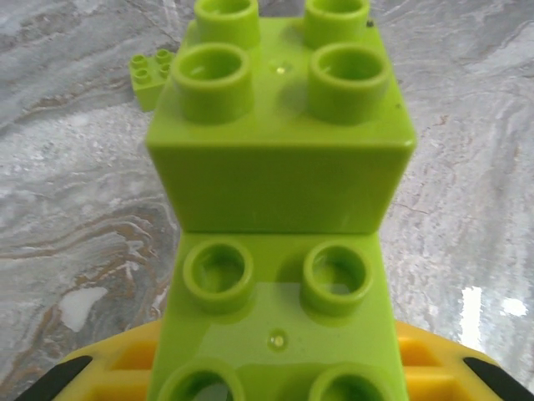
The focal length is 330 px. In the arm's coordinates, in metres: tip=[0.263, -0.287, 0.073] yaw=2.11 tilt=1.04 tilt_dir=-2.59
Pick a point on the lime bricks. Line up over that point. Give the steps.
Lime bricks: at (279, 167)
Going straight down, the gripper lands at: (275, 324)
Offset right in the picture ≈ 0.002 m
Offset up in the picture ≈ 0.006 m
Picture right, in the arm's axes = (cos(yaw), sin(yaw)) = (cos(2.11), sin(2.11)) = (-0.513, 0.858)
Picture up, in the arm's axes = (-sin(yaw), cos(yaw)) = (-0.858, -0.513)
Move = offset right × picture right + offset up × picture up = 0.002 × (-0.513, 0.858) + 0.006 × (-0.858, -0.513) = (-0.006, -0.001) m
Goal = tip + move = (0.263, -0.287) + (-0.006, -0.001) = (0.257, -0.288) m
Distance to move = √((-0.006)² + (-0.001)²) = 0.006 m
Already lined up (within 0.02 m)? 0.006 < 0.02, so yes
